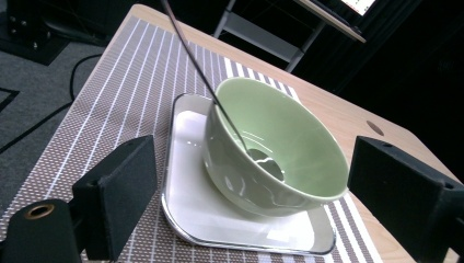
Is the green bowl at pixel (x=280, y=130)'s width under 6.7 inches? yes
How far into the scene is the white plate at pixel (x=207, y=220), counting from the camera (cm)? 17.3 centimeters
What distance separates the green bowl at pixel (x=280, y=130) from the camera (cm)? 23.8 centimeters
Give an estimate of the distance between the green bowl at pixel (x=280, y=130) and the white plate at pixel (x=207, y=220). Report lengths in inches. 4.5 inches
